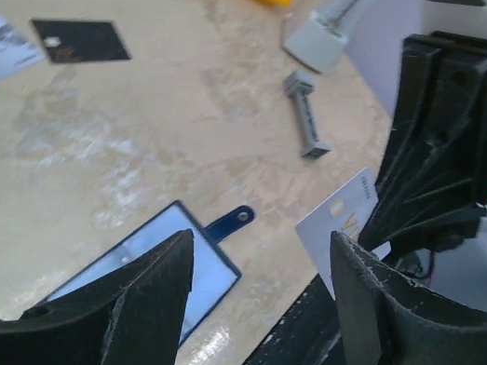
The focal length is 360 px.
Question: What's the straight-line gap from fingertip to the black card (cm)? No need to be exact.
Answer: 35

